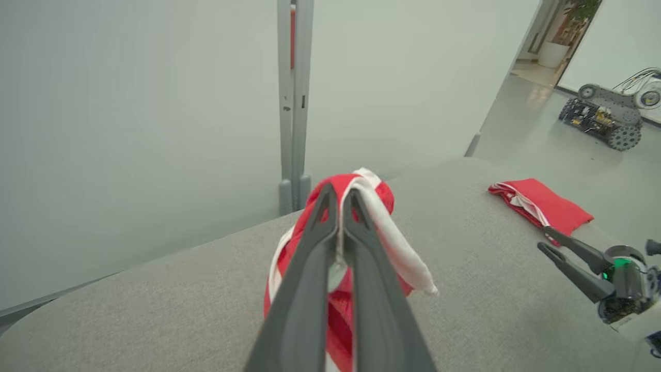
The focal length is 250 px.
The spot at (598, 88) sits 189.4 centimeters from the camera.
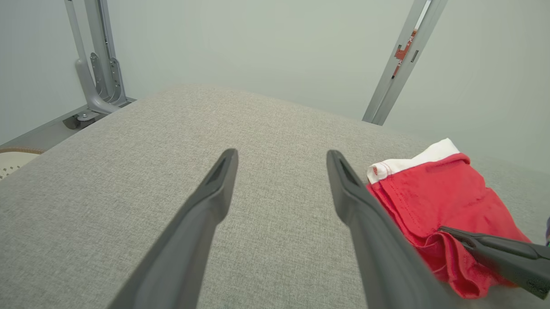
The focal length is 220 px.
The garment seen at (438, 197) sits 22.9 centimeters from the camera.
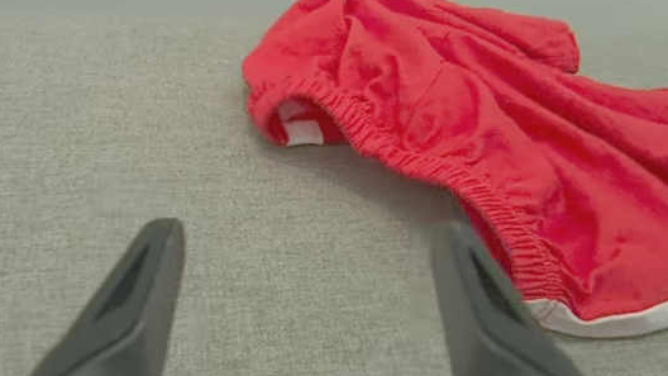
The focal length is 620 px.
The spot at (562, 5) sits 85.7 centimeters from the camera.
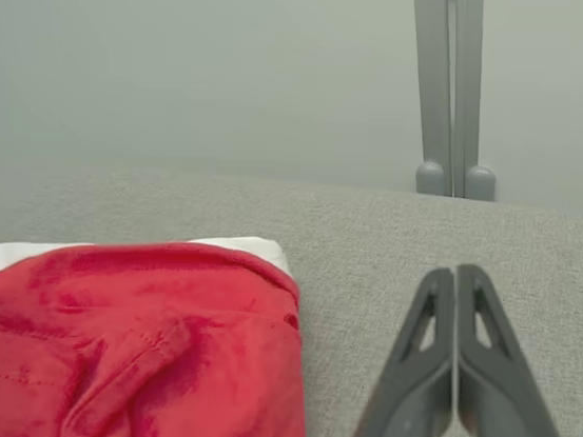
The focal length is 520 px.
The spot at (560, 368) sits 22.5 centimeters from the camera.
